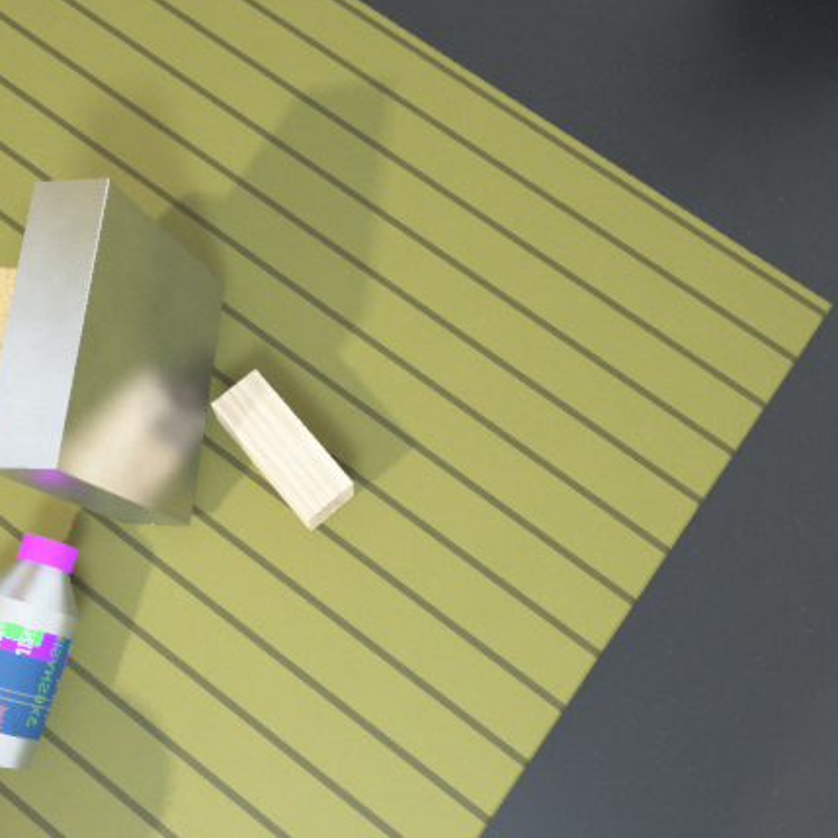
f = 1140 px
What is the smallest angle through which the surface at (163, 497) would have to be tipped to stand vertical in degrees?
18°
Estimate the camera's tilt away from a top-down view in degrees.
15°
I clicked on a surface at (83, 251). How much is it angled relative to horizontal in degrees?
17°
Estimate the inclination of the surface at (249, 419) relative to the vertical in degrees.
90°
